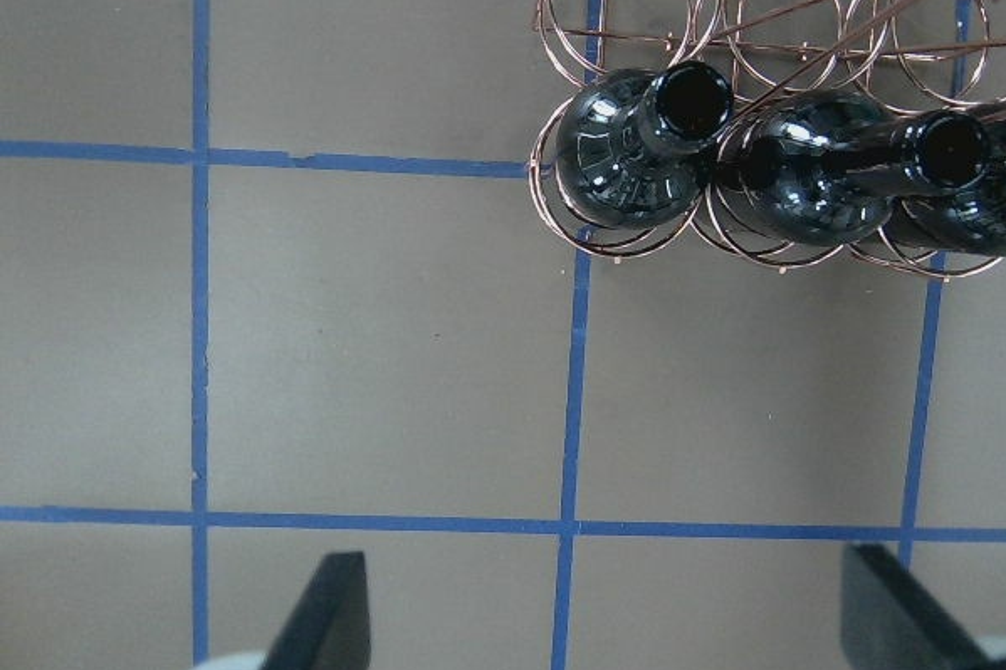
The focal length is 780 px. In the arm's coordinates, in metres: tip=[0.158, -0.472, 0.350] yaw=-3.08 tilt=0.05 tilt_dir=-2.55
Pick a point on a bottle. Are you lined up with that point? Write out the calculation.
Bottle: at (617, 168)
Going straight down, the gripper lands at: (539, 329)
Error right in the picture ≈ 0.028 m
Error up in the picture ≈ 0.091 m
Picture right, in the arm's axes = (cos(yaw), sin(yaw)) = (cos(-3.08), sin(-3.08)) = (-0.998, -0.062)
Picture up, in the arm's axes = (-sin(yaw), cos(yaw)) = (0.062, -0.998)
Move = error right × picture right + error up × picture up = 0.028 × (-0.998, -0.062) + 0.091 × (0.062, -0.998) = (-0.022, -0.093) m
Goal = tip + move = (0.158, -0.472) + (-0.022, -0.093) = (0.136, -0.565) m
Distance to move = √((-0.022)² + (-0.093)²) = 0.096 m
Lined up (within 0.02 m)? 0.096 ≥ 0.02, so no
